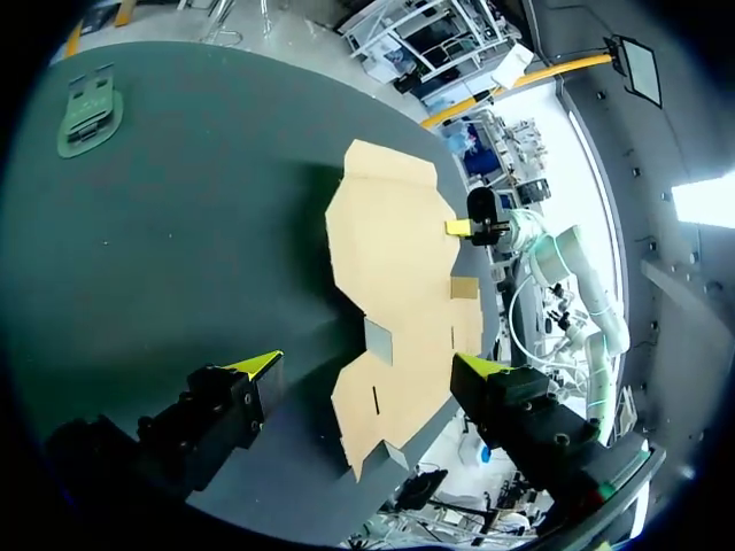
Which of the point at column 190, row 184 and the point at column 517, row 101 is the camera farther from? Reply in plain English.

The point at column 517, row 101 is the farther one.

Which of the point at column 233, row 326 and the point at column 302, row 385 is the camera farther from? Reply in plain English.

The point at column 302, row 385 is the farther one.

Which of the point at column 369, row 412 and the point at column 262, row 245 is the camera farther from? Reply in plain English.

The point at column 369, row 412 is the farther one.

